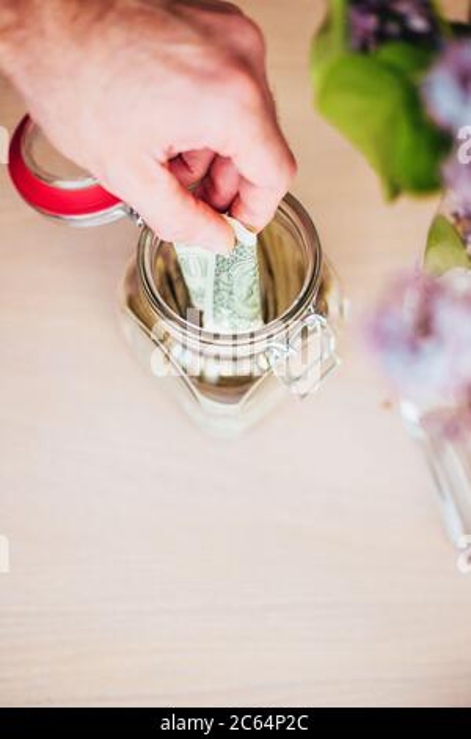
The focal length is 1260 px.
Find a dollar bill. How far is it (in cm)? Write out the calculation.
Pixel: (225, 283)
Opposite edges: (228, 217), (236, 332)
Apparent size = sqrt((236 - 228)^2 + (332 - 217)^2) = 115 px
Real size: about 5.8 cm
Distance = focal length * real size / apparent size = 1260 * 5.8 / 115 = 63.5 cm
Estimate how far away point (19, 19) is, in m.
0.572
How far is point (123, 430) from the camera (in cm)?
69.5
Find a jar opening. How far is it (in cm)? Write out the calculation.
Pixel: (275, 277)
Opposite edges: (148, 297), (321, 261)
Apparent size = sqrt((321 - 148)^2 + (297 - 261)^2) = 177 px
Real size: about 9.2 cm
Distance = focal length * real size / apparent size = 1260 * 9.2 / 177 = 65.5 cm
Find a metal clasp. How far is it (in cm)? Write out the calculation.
Pixel: (305, 356)
Opposite edges: (289, 390), (324, 318)
Apparent size = sqrt((324 - 289)^2 + (390 - 318)^2) = 80 px
Real size: about 4.3 cm
Distance = focal length * real size / apparent size = 1260 * 4.3 / 80 = 67.7 cm
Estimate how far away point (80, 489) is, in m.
0.686
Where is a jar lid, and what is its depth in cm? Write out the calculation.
Pixel: (57, 181)
Opposite edges: (11, 143), (107, 222)
Apparent size = sqrt((107 - 11)^2 + (222 - 143)^2) = 124 px
Real size: about 6.7 cm
Distance = focal length * real size / apparent size = 1260 * 6.7 / 124 = 68.1 cm
